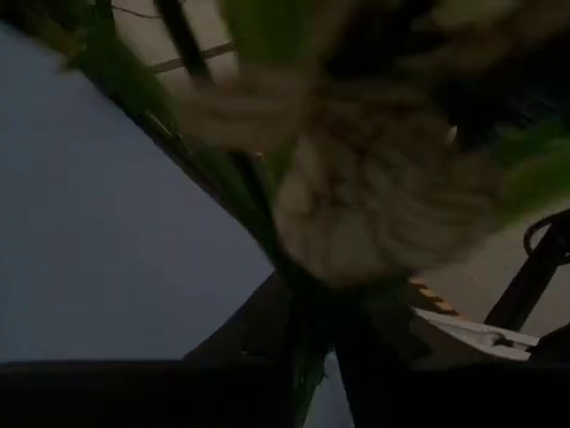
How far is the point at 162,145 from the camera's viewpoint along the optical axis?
1.235ft

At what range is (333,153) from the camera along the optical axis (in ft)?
0.191

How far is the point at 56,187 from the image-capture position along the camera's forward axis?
0.325 m

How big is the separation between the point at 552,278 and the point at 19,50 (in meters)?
0.601

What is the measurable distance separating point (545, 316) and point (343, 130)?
34.7 centimetres

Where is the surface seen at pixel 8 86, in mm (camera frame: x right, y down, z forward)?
(-286, -132, 391)

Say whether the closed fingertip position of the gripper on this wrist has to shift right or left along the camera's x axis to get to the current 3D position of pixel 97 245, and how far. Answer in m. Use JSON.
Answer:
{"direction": "left", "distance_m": 0.156}

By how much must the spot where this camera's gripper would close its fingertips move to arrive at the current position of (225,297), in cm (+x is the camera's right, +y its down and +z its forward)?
(-5.4, 4.3, 18.1)

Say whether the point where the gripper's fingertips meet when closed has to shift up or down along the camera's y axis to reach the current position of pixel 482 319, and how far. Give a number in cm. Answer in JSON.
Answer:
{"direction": "down", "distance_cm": 6.9}

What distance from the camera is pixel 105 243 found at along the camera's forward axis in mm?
301

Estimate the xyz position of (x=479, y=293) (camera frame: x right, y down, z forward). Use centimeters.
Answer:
(17.3, 7.0, 34.3)

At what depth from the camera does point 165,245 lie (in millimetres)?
309

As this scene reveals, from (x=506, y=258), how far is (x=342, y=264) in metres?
0.376

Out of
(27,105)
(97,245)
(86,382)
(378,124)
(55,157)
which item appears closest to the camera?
(86,382)

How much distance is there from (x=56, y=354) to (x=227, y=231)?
0.494ft

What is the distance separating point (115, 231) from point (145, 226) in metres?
0.023

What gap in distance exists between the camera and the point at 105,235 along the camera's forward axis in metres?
0.305

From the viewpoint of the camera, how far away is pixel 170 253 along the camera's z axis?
0.305m

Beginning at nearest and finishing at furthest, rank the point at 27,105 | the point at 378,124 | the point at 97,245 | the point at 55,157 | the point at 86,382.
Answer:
1. the point at 86,382
2. the point at 378,124
3. the point at 97,245
4. the point at 55,157
5. the point at 27,105

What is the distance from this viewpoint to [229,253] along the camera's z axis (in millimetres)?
314

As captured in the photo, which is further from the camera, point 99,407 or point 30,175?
point 30,175

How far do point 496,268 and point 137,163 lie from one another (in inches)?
13.91

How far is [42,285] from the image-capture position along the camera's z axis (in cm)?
27.1

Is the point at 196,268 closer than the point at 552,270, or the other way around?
the point at 196,268

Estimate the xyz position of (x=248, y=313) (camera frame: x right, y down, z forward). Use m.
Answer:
(-0.007, 0.019, 0.074)

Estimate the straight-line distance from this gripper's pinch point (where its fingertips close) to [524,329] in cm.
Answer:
27.6

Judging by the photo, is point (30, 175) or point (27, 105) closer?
point (30, 175)
